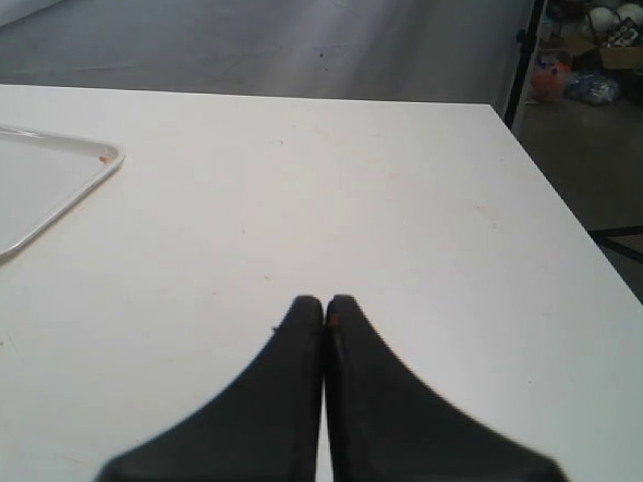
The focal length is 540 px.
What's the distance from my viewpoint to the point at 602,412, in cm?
32.6 cm
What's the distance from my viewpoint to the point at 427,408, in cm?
7.3 cm
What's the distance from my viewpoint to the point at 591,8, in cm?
288.8 cm
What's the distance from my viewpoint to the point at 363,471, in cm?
5.5 cm
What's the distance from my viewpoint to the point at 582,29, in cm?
288.4 cm
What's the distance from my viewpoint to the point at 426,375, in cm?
33.8 cm
